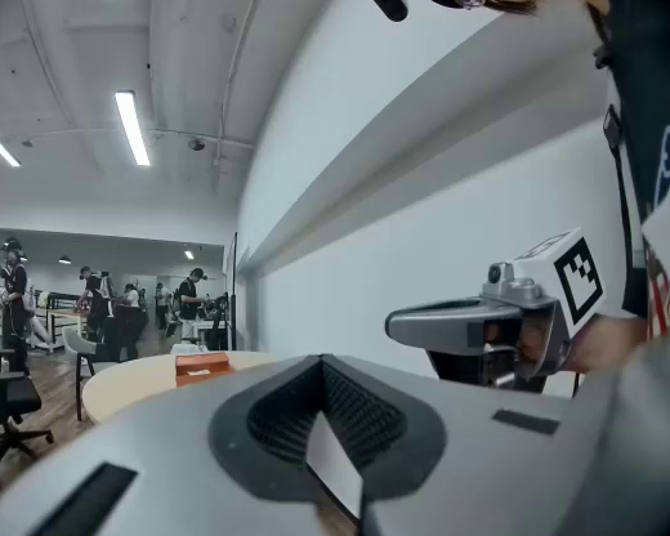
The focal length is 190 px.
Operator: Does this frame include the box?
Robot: Yes
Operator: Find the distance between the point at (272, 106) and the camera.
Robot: The camera is 1.541m from the point at (272, 106).
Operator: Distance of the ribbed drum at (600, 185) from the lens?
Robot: The camera can't see the ribbed drum from here.
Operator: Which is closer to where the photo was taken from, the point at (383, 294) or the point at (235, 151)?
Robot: That would be the point at (383, 294).
